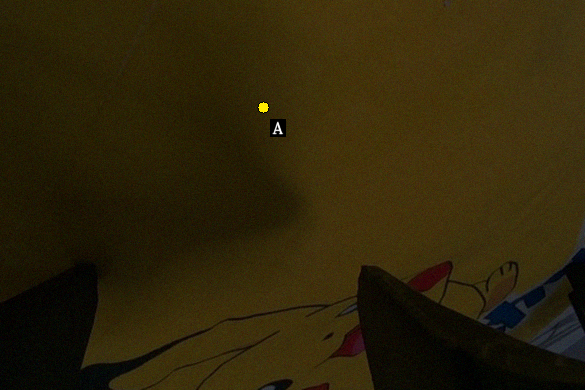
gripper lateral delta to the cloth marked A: right by 0.011m
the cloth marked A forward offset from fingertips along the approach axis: 0.023m
